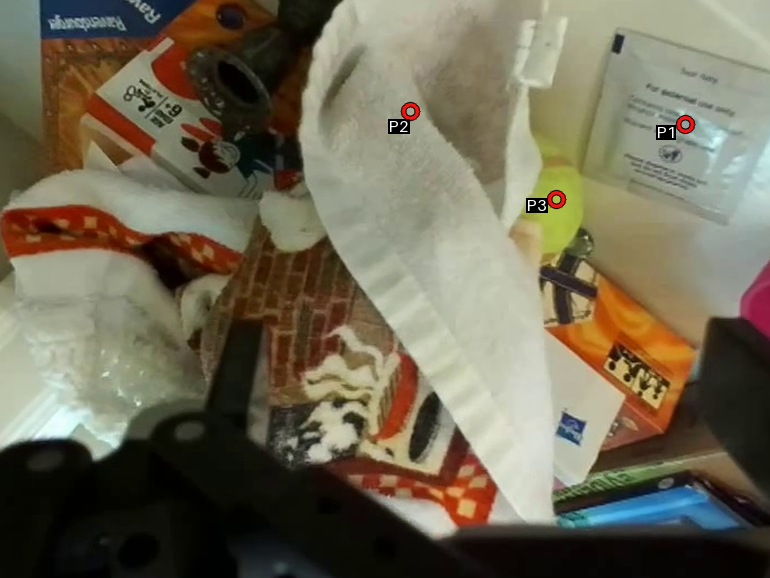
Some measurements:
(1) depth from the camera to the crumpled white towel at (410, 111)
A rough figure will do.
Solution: Around 28 cm
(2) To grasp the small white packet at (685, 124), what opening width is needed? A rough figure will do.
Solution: Around 6 cm
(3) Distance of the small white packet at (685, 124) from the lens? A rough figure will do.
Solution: Around 31 cm
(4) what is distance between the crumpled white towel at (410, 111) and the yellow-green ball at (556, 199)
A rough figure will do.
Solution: Around 8 cm
